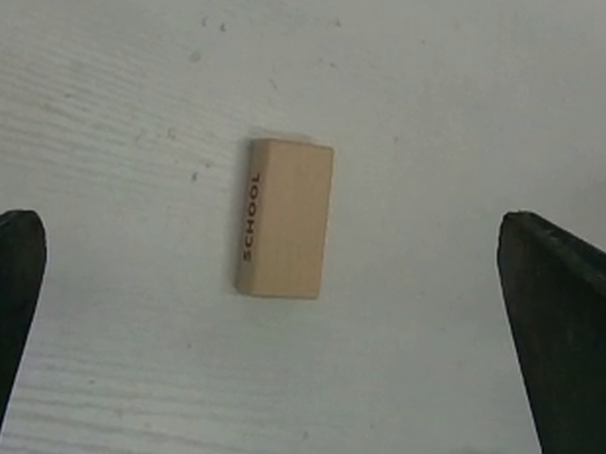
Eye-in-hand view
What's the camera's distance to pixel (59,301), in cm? 26.3 centimeters
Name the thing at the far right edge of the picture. A dark gripper finger
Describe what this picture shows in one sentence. A tan rectangular block with the word "SCHOOL" on its side lies on a pale, marked surface between two dark gripper fingers.
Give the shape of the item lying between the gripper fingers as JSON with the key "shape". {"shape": "rectangular"}
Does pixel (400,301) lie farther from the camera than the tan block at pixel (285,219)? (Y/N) Y
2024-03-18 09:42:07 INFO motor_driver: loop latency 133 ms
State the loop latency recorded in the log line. 133 ms
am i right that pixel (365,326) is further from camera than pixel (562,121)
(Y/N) N
